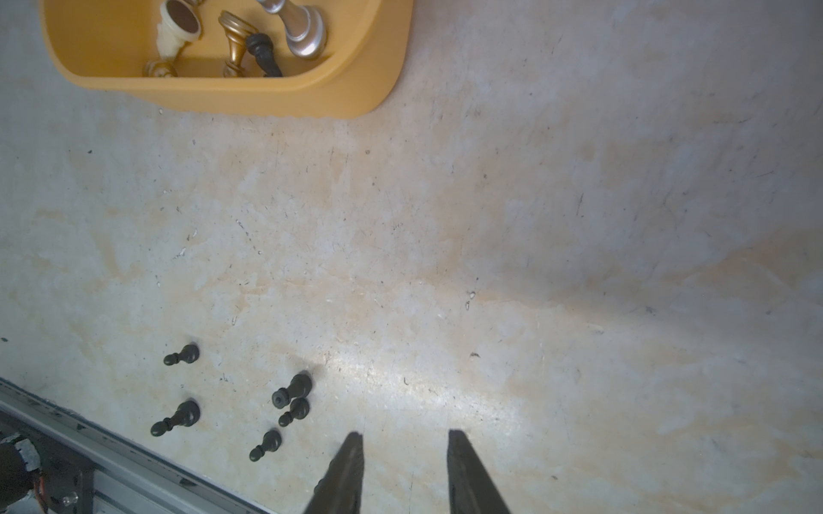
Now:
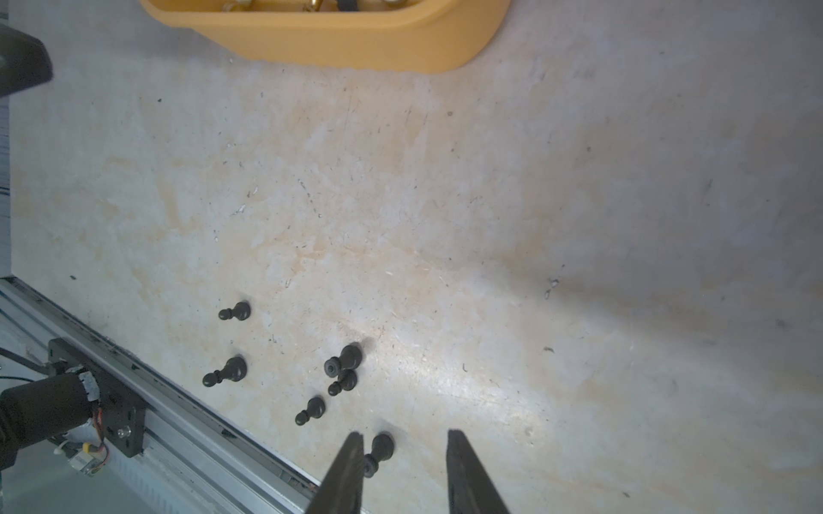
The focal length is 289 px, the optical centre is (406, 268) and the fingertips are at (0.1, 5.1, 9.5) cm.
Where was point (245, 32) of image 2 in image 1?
[168, 93]
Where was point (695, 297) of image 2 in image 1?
[583, 295]
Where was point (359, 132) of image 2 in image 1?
[289, 173]
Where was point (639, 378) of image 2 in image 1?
[551, 371]
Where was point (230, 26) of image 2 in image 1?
[152, 90]
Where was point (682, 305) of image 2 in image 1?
[574, 302]
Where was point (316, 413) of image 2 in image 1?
[272, 447]
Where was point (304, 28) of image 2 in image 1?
[222, 91]
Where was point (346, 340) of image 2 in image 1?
[295, 369]
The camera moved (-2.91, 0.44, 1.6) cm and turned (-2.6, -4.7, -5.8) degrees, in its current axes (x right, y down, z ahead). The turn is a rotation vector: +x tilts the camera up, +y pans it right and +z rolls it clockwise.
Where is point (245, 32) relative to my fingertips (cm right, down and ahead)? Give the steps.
Match in image 1: (168, 93)
Lens distortion: small, but non-square pixels can throw off triangulation
Estimated depth ≈ 16.7 cm
Right of the camera ≈ -9.3 cm
Down from the camera ≈ -12.8 cm
Offset = (right, down, depth) - fingertips = (-9.3, -12.8, 16.7) - (0.1, 5.1, 9.5) = (-9.4, -17.9, 7.2) cm
Is that point where the fingertips would close? no
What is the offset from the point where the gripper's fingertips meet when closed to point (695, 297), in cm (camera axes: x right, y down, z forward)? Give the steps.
Match in image 1: (583, 295)
Lens distortion: small
Corrected for the turn = (583, 295) rotated by (2.6, 4.7, 5.8) degrees = (613, 303)
Parallax in x = 613 - 695 = -82 px
Pixels from centre = 613 - 406 = 207 px
Depth = (focal length × move right - pixels from centre × move ahead) / parallax = (289 × (-2.91) - 207 × 1.6) / (-82) = (-840.99 - 331.2) / (-82) = -1172.19 / (-82) = 14.3 cm
Right of the camera = (x - centre x) × depth / focal length = (695 - 406) × 14.3 / 289 = 14.3 cm
Down from the camera = (y - centre y) × depth / focal length = (297 - 268) × 14.3 / 289 = 1.4 cm
Offset = (right, down, depth) - fingertips = (14.3, 1.4, 14.3) - (0.1, 5.1, 9.5) = (14.2, -3.7, 4.8) cm
Is that point where the fingertips would close? no
